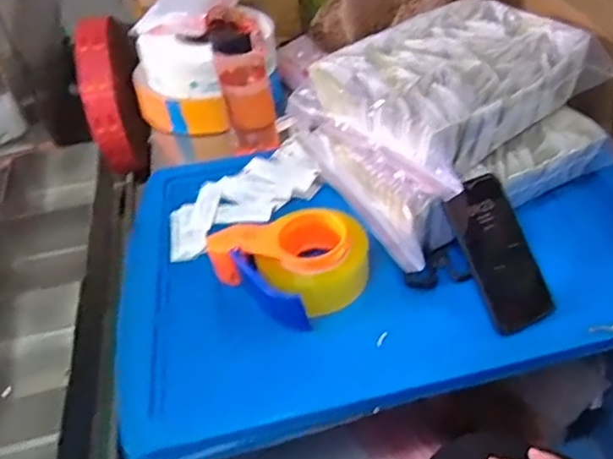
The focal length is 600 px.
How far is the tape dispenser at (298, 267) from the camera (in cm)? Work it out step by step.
Endpoints: (207, 253), (369, 253)
Real span ≈ 18.4 cm
Span in pixels = 369 - 207 = 162 px
Depth = focal length · real span / span in pixels = 600 · 18.4 / 162 = 68.1 cm
